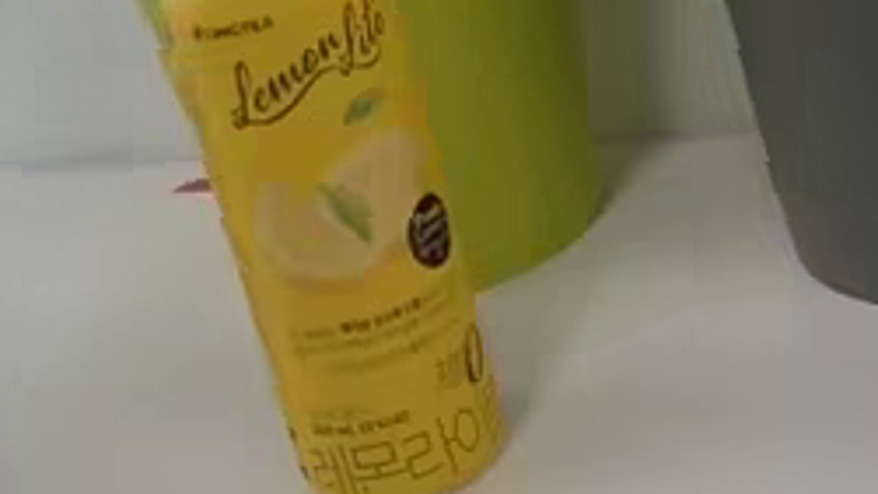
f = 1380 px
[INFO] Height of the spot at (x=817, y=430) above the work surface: 0 cm
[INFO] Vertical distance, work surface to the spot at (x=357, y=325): 6 cm
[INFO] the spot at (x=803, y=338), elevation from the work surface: 0 cm
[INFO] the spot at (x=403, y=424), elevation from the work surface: 3 cm
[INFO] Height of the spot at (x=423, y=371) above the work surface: 4 cm
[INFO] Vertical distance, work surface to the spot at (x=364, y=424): 3 cm
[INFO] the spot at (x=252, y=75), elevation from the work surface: 14 cm
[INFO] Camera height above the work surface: 22 cm
